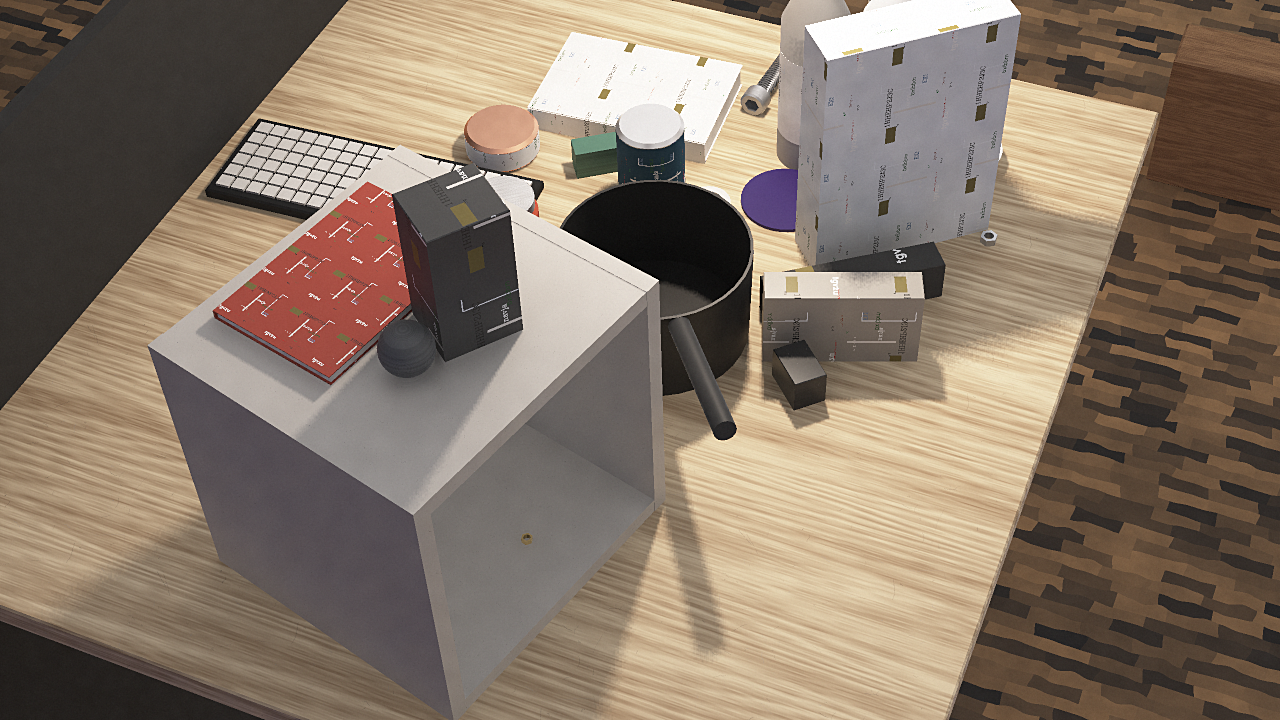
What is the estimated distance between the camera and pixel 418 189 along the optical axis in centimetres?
141.8

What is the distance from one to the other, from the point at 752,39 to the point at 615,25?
171 millimetres

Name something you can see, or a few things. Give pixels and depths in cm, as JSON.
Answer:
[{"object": "box", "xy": [459, 260], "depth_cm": 140.9}, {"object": "book", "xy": [328, 289], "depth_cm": 152.4}]

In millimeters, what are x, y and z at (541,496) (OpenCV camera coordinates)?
(-94, 130, 1740)

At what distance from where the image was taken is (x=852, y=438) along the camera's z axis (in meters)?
1.799

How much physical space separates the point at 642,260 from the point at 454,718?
23.10 inches

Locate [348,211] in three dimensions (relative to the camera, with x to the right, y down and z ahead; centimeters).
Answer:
(-25.3, -12.9, 158.8)

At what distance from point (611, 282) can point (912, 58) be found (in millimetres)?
437

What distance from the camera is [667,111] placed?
197.1cm

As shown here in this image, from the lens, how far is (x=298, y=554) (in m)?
1.579

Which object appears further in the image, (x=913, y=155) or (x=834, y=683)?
(x=913, y=155)

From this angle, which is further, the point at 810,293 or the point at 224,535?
the point at 810,293

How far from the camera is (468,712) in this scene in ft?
5.258

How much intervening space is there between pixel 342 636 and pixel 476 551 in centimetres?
14.7

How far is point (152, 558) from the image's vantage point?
1.725 metres

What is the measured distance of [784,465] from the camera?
1.779 m

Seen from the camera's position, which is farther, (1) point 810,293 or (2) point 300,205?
(2) point 300,205

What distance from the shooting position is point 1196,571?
278.4 centimetres
